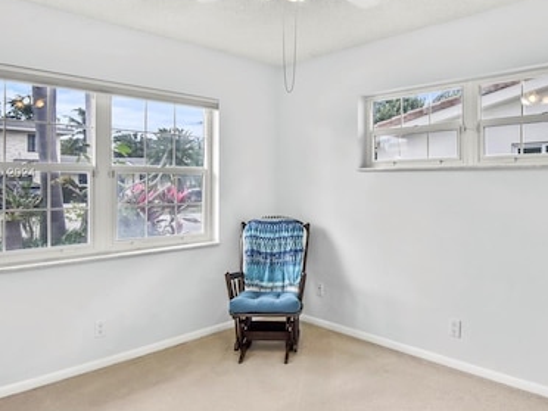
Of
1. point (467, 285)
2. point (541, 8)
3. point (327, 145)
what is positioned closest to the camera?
point (541, 8)

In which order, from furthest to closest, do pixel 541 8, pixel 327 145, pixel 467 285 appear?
pixel 327 145, pixel 467 285, pixel 541 8

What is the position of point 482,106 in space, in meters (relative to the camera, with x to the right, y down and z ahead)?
(1.48, -0.70, 2.99)

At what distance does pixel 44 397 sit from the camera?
300 cm

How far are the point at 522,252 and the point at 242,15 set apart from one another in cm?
247

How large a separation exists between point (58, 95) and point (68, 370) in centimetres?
188

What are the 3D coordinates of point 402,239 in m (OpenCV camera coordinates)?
(1.02, 0.26, 3.44)

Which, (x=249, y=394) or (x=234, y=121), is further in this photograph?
(x=234, y=121)

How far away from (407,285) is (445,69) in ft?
5.43

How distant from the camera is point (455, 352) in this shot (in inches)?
124

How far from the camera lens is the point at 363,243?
3742mm

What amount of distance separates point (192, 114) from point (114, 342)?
1.91m

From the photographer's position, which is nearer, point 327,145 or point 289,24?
point 289,24

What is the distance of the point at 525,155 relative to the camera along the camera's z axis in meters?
2.77

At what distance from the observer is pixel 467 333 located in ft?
10.1

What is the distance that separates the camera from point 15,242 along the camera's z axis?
10.3 ft

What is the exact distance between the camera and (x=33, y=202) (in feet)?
10.5

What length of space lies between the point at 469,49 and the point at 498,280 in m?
1.61

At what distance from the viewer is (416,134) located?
3.43 metres

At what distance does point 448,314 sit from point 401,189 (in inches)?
38.7

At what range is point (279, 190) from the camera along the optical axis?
4498mm

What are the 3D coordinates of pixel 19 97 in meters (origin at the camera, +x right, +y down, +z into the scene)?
(-1.66, -0.72, 3.09)
